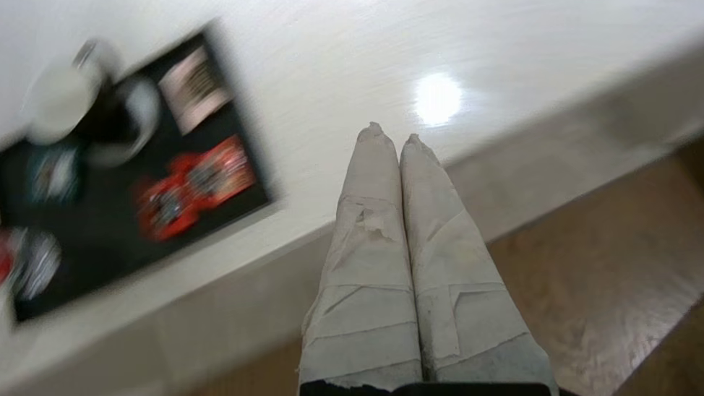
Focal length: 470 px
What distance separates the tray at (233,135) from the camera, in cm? 52.7cm.
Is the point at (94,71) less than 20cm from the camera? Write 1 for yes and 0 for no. 0
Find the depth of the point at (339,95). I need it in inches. 19.8in.
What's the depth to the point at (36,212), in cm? 58.3cm.
